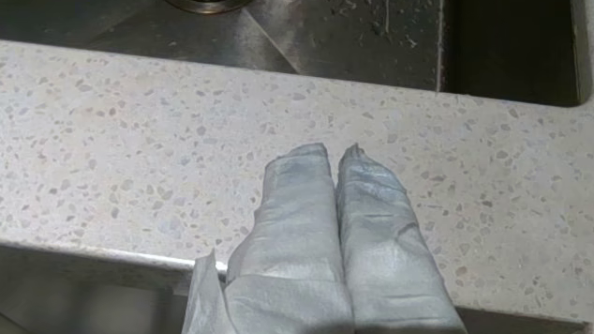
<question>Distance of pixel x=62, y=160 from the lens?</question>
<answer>26.1 cm</answer>
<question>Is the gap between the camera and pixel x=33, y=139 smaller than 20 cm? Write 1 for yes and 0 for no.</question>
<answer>0</answer>
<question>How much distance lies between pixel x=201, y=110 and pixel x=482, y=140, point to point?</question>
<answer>12.7 cm</answer>
